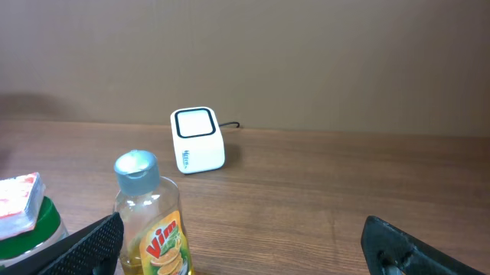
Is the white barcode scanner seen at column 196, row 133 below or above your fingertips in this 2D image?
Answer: In the 2D image, the white barcode scanner seen at column 196, row 133 is above the fingertips.
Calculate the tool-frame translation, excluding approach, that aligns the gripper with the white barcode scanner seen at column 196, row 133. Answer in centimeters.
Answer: Go 8.9 cm to the left and 11.5 cm down.
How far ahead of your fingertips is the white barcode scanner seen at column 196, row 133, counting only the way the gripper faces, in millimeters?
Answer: 353 mm forward.
